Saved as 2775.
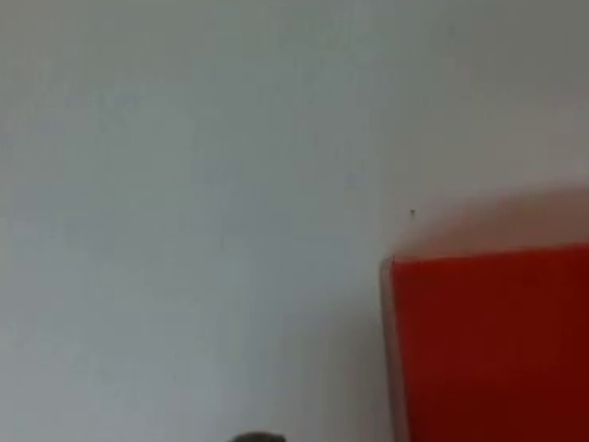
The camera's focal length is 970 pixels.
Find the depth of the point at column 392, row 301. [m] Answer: ~0.12 meters
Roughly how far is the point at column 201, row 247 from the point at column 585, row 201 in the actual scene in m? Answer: ~0.07 meters
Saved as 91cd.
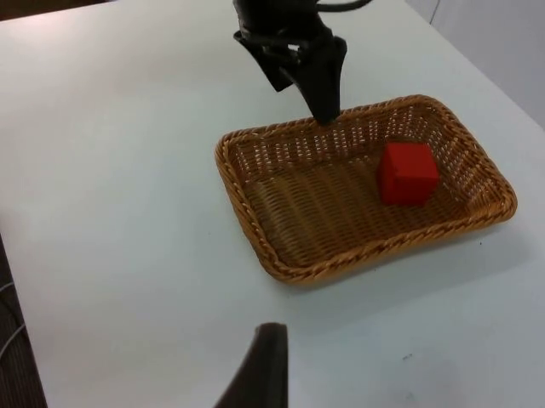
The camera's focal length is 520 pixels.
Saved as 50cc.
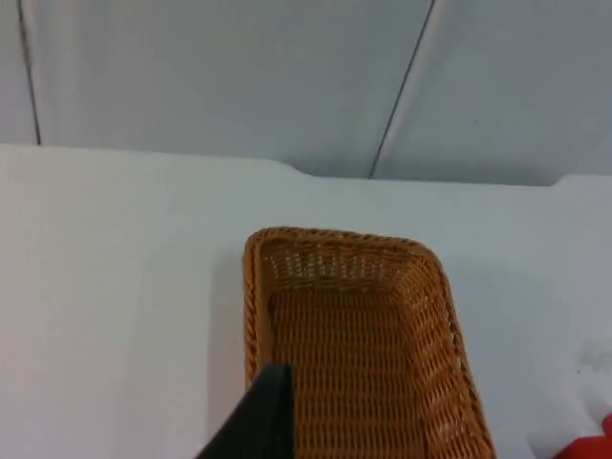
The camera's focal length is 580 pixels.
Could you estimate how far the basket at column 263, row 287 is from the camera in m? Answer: ~0.52 meters
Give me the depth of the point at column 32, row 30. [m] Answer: ~0.55 meters
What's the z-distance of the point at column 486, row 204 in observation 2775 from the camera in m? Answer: ~0.17 meters
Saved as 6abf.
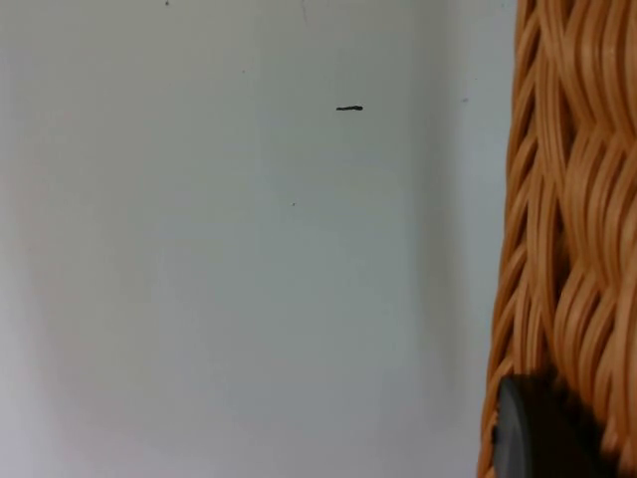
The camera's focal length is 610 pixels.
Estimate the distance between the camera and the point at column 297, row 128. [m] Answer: ~0.31 meters
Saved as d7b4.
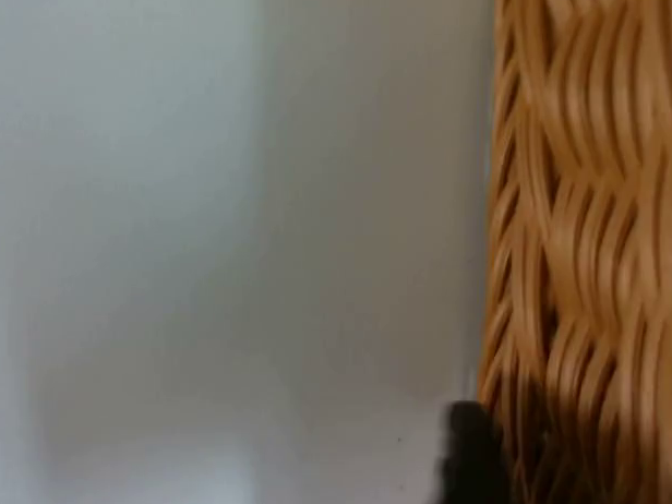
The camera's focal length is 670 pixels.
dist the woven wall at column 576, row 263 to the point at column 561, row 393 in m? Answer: ~0.02 meters
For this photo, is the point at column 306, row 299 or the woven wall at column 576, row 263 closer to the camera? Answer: The woven wall at column 576, row 263
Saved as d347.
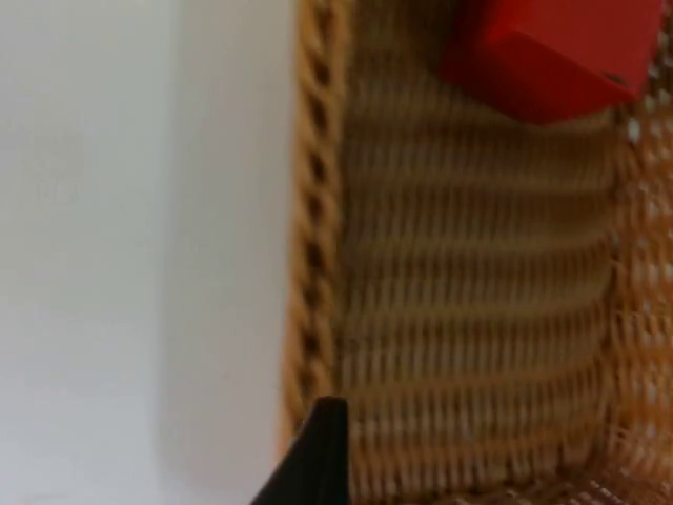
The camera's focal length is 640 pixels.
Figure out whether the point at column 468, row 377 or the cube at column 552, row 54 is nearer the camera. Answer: The cube at column 552, row 54
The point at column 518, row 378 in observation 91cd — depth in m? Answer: ~0.50 meters
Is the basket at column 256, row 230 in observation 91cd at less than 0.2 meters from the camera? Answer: No
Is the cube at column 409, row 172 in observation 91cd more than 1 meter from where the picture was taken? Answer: No
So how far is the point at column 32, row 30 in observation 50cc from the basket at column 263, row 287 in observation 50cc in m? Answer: ~0.32 meters
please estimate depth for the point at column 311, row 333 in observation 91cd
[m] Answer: ~0.51 meters
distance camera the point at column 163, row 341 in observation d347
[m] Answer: ~0.22 meters
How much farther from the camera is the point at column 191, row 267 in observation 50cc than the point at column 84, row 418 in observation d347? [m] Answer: 0.37 meters
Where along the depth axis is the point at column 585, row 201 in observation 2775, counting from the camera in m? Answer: ~0.16 meters
